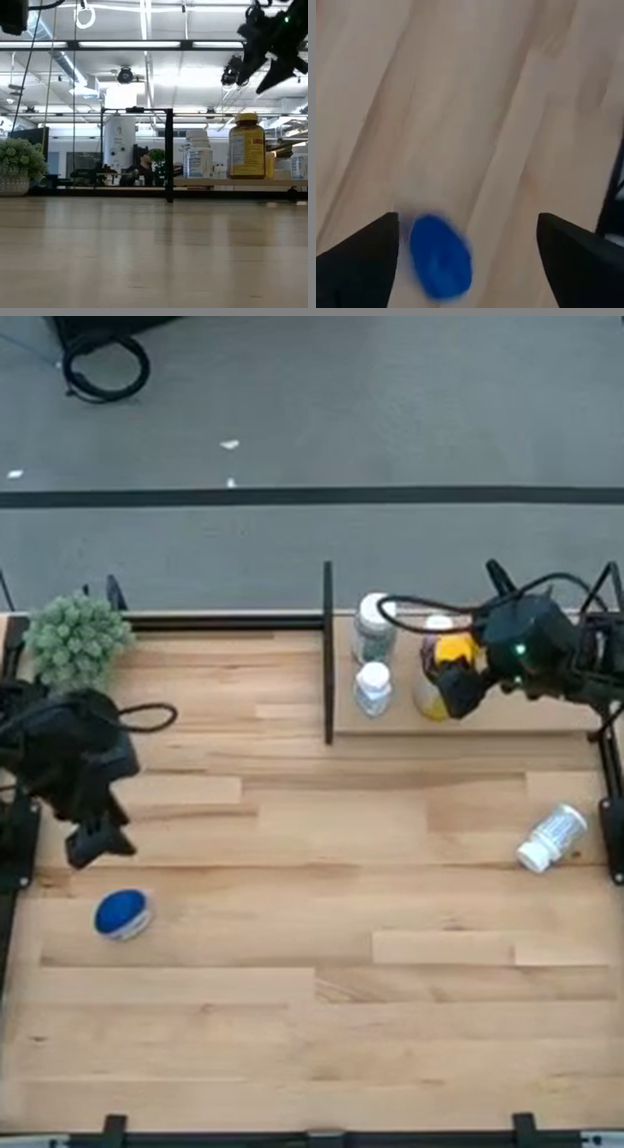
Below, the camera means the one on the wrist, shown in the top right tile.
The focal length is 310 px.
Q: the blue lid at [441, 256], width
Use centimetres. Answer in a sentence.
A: In reality, the blue lid at [441, 256] is 4.0 cm wide.
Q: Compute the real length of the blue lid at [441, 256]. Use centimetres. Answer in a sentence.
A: Based on the photo, the length of the blue lid at [441, 256] is estimated at 6.2 cm.
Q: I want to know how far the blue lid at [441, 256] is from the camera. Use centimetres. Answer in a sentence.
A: Measured from the camera, the blue lid at [441, 256] is 21.0 cm away.
